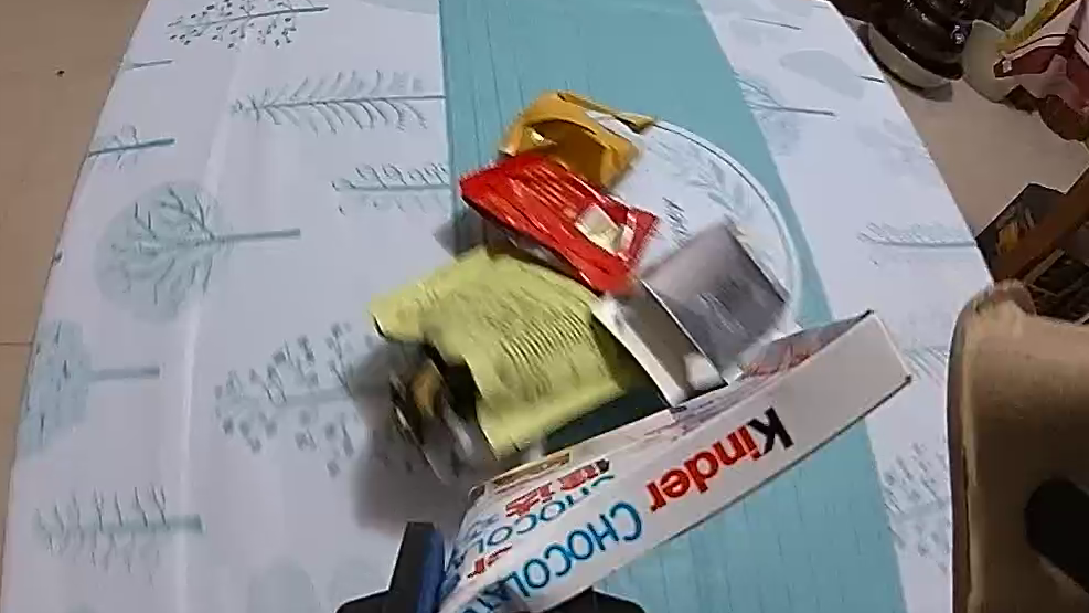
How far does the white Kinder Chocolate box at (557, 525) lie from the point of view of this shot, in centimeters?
I'd estimate 9.7 cm.
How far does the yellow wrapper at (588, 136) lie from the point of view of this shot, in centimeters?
I'd estimate 38.1 cm.
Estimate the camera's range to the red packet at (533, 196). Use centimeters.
Close to 34.5 cm.
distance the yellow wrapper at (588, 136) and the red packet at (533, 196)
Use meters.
I'd say 0.068 m.
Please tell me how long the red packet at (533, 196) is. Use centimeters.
I'd guess 9.5 cm.
